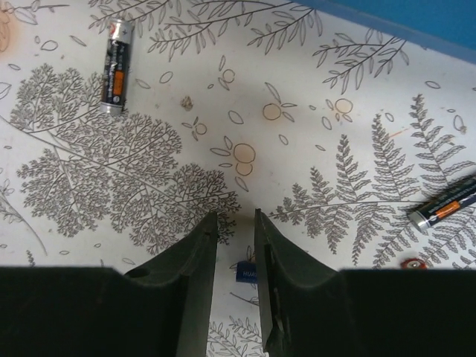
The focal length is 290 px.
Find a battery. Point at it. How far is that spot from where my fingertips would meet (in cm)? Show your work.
Where the fingertips would meet: pixel (235, 219), depth: about 14.9 cm
Battery: pixel (117, 53), depth: about 13.2 cm
Ahead = object depth - fingertip depth = 13.2 - 14.9 = -1.7 cm
Right of the fingertips: about -5.3 cm
Down from the fingertips: about -7.7 cm
Distance = sqrt(ahead^2 + right^2 + down^2) = sqrt((-1.7)^2 + (-5.3)^2 + (-7.7)^2) = 9.5 cm
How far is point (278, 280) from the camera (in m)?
0.07
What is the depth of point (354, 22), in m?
0.13
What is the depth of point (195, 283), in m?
0.08
